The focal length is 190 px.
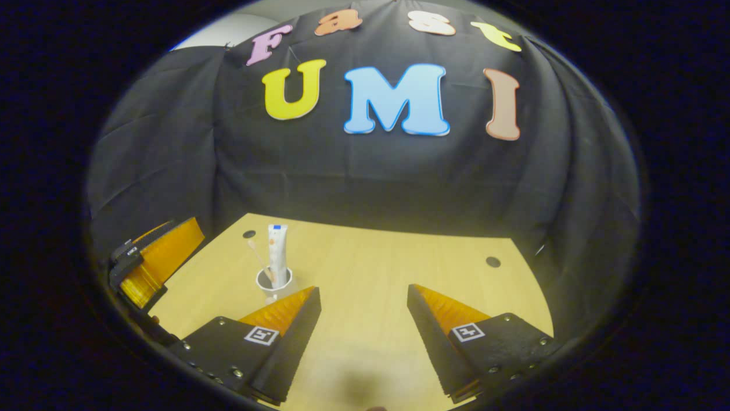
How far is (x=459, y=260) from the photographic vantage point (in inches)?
20.45

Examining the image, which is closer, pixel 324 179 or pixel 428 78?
pixel 428 78

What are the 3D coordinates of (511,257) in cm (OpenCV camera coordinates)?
(53.2, 20.6, 49.2)

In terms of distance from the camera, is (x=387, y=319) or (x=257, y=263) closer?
(x=387, y=319)

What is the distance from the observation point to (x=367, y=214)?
0.748m

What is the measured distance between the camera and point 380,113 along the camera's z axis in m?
0.557

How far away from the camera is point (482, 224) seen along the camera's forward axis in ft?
2.006

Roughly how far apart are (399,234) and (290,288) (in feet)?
1.475

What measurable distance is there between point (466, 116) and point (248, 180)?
101.2 centimetres

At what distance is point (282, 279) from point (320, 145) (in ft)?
1.835

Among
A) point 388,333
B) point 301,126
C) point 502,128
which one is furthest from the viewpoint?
point 301,126

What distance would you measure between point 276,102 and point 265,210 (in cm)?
62.5

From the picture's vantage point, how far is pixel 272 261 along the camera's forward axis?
0.322m

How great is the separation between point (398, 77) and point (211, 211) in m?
1.169

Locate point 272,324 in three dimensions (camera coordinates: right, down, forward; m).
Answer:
(-0.051, 0.073, 0.072)

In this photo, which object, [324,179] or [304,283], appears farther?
[324,179]

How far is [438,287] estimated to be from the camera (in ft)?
1.402

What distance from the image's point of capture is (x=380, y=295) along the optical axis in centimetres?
42.1

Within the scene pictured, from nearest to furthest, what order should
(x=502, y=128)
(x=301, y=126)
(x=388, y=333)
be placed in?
(x=388, y=333), (x=502, y=128), (x=301, y=126)

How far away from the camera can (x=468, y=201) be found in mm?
595

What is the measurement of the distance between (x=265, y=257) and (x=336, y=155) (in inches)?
19.44

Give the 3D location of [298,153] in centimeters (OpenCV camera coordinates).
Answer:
(-27.7, -24.8, 71.9)

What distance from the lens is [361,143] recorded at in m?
0.628
